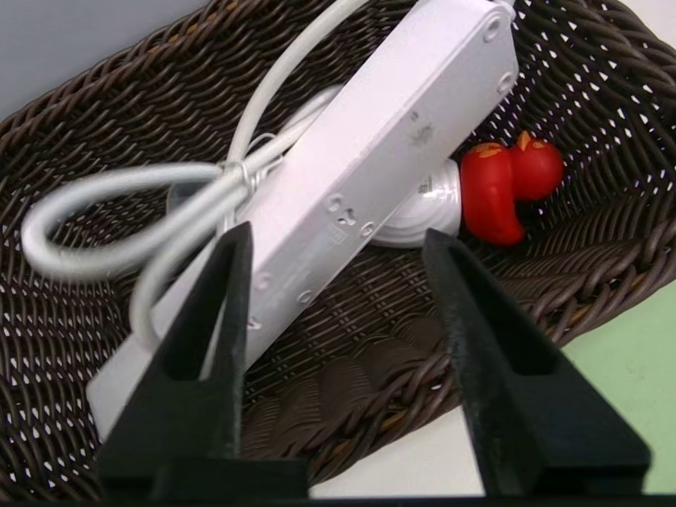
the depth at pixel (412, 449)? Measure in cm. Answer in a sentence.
The depth of pixel (412, 449) is 23.1 cm.

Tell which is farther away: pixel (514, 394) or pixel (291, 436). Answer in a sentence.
Looking at pixel (514, 394) and pixel (291, 436), the one further back is pixel (291, 436).

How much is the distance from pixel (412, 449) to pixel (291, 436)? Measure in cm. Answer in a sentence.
A straight line from pixel (412, 449) to pixel (291, 436) would be 10.3 cm long.

